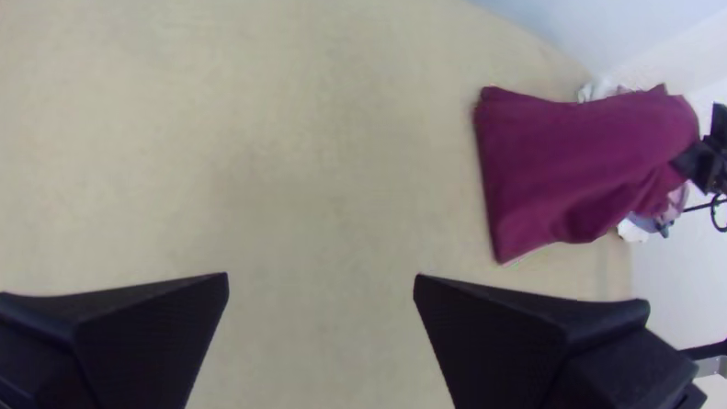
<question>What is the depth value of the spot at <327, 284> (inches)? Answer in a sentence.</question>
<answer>In camera coordinates, the spot at <327, 284> has a depth of 9.7 inches.</answer>
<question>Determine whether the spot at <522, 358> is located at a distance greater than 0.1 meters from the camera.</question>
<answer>no</answer>
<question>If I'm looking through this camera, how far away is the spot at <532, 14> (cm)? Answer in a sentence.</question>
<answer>From the lens, the spot at <532, 14> is about 52.4 centimeters away.</answer>
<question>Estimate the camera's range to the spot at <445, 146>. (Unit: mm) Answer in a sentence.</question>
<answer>The distance between the lens and the spot at <445, 146> is 326 millimeters.</answer>
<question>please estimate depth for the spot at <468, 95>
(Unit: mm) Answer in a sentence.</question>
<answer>From where the picture was taken, the spot at <468, 95> is about 361 millimeters away.</answer>
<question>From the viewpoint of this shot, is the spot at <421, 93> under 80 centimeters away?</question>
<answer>yes</answer>
